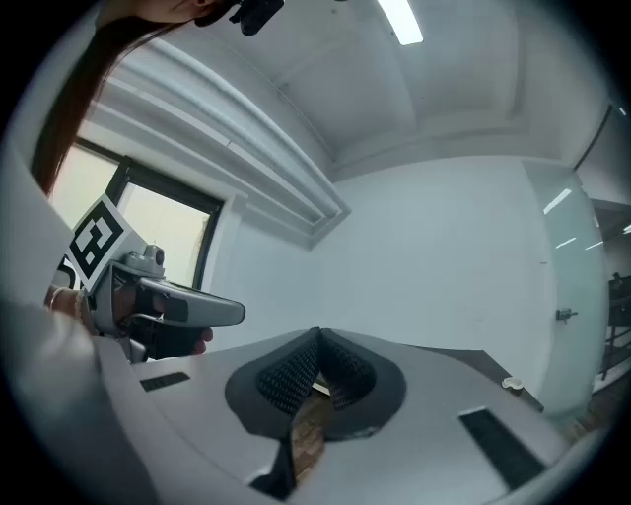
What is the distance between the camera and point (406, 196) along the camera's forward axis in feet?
4.295

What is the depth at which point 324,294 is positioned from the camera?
1.583 meters

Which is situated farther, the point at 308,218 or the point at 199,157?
the point at 308,218

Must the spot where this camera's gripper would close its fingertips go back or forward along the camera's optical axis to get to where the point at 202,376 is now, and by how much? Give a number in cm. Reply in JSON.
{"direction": "back", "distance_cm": 6.8}

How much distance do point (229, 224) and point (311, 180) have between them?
825mm

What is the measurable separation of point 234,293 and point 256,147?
1125mm

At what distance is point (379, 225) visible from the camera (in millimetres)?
1420

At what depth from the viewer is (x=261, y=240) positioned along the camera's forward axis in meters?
1.323

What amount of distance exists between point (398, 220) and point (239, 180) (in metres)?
1.474

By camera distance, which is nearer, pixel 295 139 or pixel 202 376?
pixel 202 376

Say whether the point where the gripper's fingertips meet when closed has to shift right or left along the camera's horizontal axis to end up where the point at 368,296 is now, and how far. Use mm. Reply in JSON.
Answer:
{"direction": "right", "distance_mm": 476}

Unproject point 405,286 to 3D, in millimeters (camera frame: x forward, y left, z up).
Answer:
(1156, -752, -264)

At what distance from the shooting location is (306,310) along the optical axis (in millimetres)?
1670

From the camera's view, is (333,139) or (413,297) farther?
(333,139)

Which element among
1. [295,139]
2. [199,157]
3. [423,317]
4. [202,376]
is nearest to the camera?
[202,376]

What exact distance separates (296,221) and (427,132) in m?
2.118

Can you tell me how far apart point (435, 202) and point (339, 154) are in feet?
5.390

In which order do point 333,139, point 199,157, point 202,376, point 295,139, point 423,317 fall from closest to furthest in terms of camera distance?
point 202,376 < point 199,157 < point 423,317 < point 295,139 < point 333,139

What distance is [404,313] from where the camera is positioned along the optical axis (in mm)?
1104

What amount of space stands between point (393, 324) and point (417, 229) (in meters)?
0.871

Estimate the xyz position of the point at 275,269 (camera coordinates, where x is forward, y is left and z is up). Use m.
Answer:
(1.440, 0.416, -0.140)

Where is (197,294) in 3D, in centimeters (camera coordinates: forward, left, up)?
(11.0, 10.7, -3.5)

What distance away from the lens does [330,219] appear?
177.8 centimetres

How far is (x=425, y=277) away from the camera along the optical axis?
1077 mm

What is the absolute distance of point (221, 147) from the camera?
2.802 feet

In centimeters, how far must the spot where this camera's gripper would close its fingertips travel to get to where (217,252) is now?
114.2

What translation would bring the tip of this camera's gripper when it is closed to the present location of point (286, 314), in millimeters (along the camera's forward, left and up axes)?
(1406, 325, -570)
